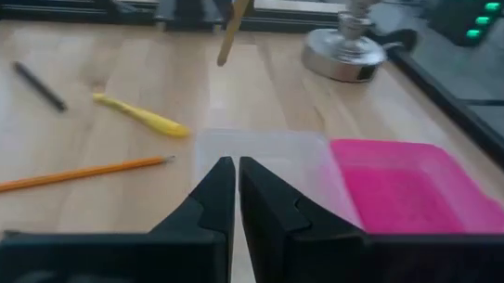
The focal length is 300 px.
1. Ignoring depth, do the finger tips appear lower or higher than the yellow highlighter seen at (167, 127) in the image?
lower
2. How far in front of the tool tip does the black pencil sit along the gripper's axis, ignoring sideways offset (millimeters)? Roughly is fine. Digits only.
322
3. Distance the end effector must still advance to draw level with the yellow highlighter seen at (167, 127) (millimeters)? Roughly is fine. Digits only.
227
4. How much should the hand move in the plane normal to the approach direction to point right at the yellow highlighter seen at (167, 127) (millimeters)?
62 left and 70 down
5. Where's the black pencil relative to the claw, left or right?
left
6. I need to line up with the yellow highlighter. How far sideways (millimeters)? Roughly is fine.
62 left
